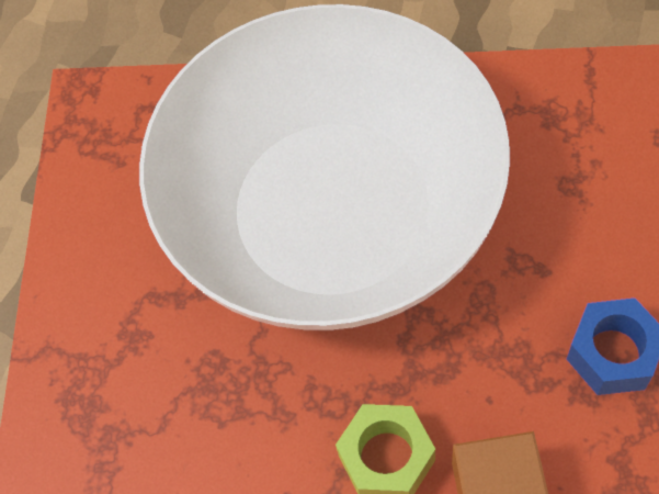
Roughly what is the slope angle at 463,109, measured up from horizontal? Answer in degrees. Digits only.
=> 58
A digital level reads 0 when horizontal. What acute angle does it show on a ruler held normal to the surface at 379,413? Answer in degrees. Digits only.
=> 90
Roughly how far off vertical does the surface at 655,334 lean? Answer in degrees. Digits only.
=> 90
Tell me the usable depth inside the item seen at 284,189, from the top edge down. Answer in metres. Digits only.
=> 0.043
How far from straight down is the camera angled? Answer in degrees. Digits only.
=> 27
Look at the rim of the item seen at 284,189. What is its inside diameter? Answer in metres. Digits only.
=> 0.141
